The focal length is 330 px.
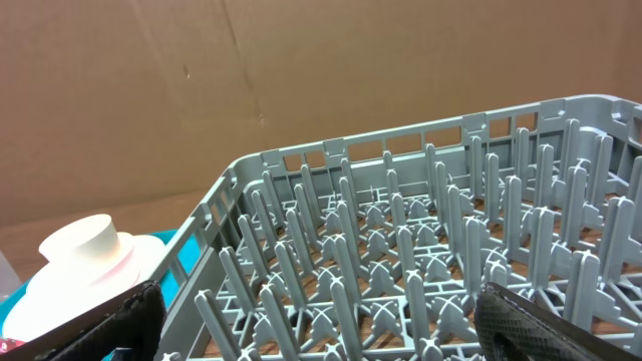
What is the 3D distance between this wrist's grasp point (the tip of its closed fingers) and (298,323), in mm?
225

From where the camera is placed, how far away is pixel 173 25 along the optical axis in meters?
0.54

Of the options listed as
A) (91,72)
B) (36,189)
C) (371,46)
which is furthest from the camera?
(36,189)

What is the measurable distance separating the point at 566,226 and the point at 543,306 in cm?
10.4

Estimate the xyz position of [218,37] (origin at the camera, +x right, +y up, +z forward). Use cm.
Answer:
(-16.6, 23.6, 53.9)

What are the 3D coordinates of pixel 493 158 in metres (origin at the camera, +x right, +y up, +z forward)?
(0.194, 0.022, 0.360)

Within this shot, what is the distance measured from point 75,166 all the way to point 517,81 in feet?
2.84

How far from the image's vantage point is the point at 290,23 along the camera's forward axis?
1.708 ft

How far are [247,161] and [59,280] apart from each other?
0.26 meters

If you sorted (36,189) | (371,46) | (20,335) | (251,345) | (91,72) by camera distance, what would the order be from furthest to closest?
1. (36,189)
2. (91,72)
3. (371,46)
4. (20,335)
5. (251,345)

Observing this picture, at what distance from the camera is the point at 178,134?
0.63 metres

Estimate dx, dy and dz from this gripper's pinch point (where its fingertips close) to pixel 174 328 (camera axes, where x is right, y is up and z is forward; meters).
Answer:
(-0.123, -0.092, 0.180)

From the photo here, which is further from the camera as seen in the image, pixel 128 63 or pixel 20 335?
pixel 128 63

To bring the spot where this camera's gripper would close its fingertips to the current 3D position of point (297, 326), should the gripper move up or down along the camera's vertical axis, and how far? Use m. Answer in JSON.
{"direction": "down", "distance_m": 0.099}

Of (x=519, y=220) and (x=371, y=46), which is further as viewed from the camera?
(x=371, y=46)

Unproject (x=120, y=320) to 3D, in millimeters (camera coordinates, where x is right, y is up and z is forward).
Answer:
(-46, -33, 75)

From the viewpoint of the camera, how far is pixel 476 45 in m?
0.51

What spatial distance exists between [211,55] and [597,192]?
0.58 meters

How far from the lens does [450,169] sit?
1.462 feet

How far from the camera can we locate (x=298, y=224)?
13.57 inches

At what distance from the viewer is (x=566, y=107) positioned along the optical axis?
0.44 metres

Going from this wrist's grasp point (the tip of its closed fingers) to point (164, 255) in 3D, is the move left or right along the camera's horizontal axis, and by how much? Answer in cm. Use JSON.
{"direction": "left", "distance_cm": 13.7}

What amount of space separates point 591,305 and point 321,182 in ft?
1.08

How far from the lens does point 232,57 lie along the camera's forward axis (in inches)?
21.76

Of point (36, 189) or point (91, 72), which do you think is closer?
point (91, 72)

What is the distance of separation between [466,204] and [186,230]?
32.9 cm

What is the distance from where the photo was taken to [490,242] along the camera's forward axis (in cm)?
33.7
